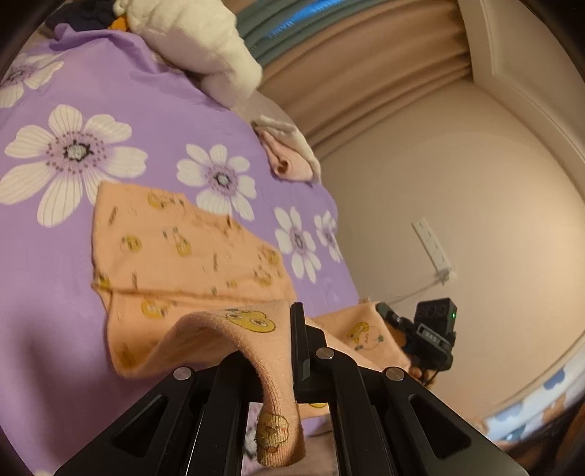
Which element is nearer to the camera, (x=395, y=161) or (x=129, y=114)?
(x=129, y=114)

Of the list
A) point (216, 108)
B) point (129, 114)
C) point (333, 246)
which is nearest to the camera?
point (129, 114)

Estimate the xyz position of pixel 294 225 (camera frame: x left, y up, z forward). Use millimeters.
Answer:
(-10, 81, 692)

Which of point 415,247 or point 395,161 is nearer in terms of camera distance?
point 415,247

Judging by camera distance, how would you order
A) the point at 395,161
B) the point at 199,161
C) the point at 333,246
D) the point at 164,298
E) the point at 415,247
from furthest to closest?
1. the point at 395,161
2. the point at 415,247
3. the point at 333,246
4. the point at 199,161
5. the point at 164,298

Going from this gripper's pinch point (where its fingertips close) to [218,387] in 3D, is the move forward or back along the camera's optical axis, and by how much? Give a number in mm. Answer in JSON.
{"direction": "back", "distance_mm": 73}

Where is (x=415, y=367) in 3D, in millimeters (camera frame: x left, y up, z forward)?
(-191, -179, 279)

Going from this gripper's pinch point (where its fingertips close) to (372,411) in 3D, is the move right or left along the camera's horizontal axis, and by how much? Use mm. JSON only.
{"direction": "right", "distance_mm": 22}

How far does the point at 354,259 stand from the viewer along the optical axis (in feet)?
4.415

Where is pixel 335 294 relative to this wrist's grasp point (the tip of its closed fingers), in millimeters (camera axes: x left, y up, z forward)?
(-143, -104, 582)

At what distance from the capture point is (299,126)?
4.614 feet

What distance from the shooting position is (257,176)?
2.016 feet

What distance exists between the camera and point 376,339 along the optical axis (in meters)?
0.253

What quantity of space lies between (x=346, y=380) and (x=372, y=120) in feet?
6.116

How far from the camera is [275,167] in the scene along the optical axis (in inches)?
26.36

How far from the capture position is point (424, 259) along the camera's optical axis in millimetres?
1123

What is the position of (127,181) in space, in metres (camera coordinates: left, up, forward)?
(0.239, 0.102, 0.253)

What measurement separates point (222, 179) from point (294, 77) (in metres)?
1.110

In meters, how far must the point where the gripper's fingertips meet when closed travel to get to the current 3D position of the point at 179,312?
0.175

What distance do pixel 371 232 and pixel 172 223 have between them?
4.072ft

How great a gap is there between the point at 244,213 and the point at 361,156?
1.341 m

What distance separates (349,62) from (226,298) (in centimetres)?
156.1

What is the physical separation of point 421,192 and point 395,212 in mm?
225

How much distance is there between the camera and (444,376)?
0.874 m

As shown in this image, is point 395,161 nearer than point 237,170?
No

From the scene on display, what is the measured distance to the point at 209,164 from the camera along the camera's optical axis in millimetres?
468

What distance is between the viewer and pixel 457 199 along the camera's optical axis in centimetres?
107.6
